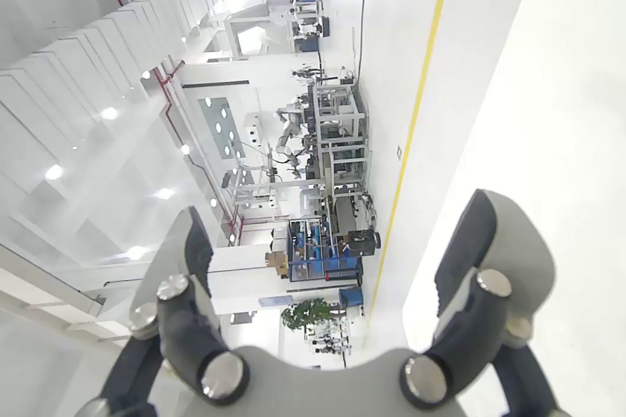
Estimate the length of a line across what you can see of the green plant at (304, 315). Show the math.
Real span ≈ 104.2 cm
Opposite edges: (284, 325), (328, 304)
Apparent span = √((328 - 284)² + (325 - 304)²) = 49 px
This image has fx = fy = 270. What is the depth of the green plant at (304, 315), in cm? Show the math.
Depth = focal length × real span / apparent span = 270 × 104.2 / 49 = 574.2 cm
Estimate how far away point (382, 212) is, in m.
3.538
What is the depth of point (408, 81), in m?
2.201
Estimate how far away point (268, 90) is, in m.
6.103
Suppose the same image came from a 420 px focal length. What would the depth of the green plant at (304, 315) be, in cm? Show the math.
Depth = focal length × real span / apparent span = 420 × 104.2 / 49 = 893.1 cm
